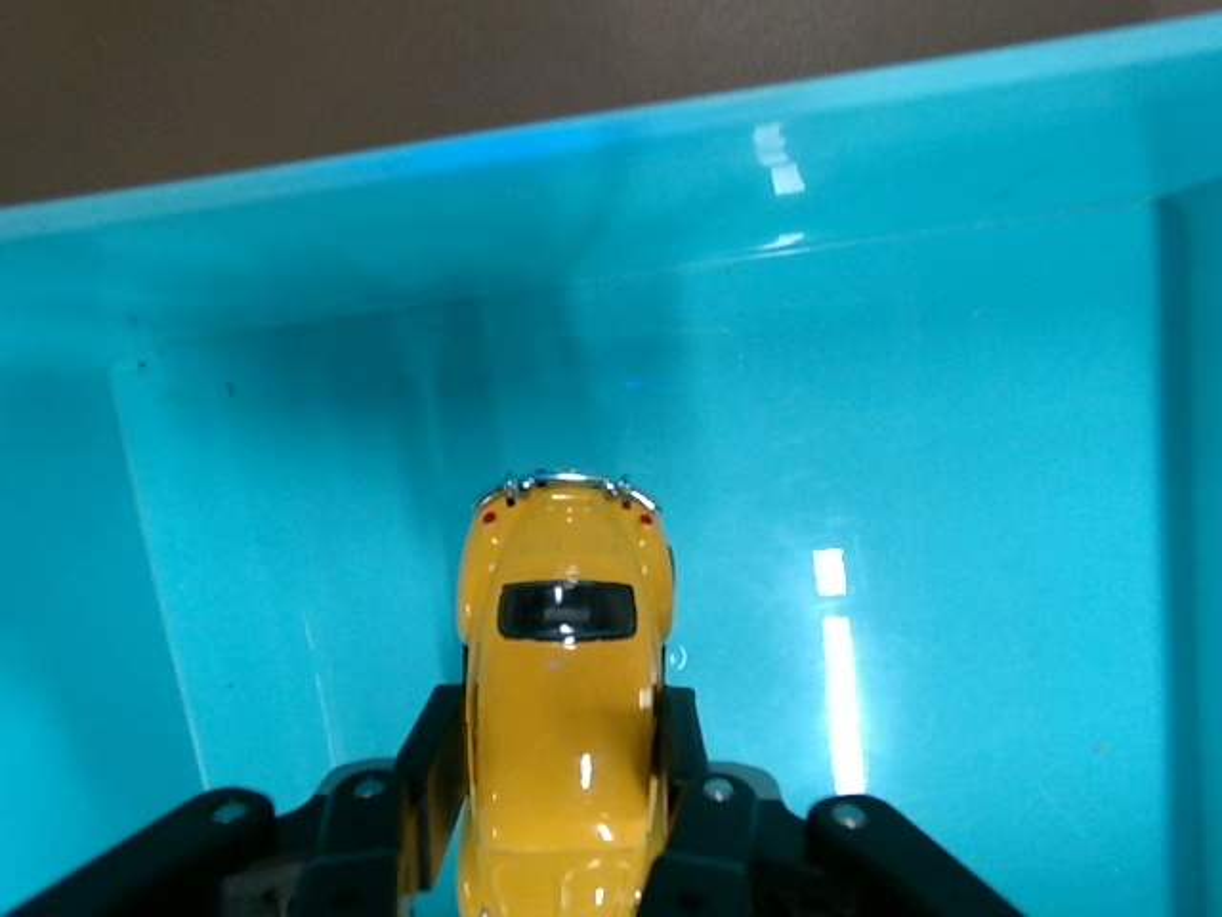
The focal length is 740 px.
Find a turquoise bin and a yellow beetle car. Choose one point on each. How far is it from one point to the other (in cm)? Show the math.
Turquoise bin: at (888, 319), depth ≈ 19.9 cm
Yellow beetle car: at (566, 581), depth ≈ 14.9 cm
Offset across the image ≈ 10.5 cm
Depth offset = 19.9 - 14.9 = 5.0 cm
Total distance = sqrt(offset across the image^2 + depth offset^2) = sqrt(10.5^2 + 5.0^2) = 11.6 cm
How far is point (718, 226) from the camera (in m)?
0.17
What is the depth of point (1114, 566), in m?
0.21
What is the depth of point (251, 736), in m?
0.23
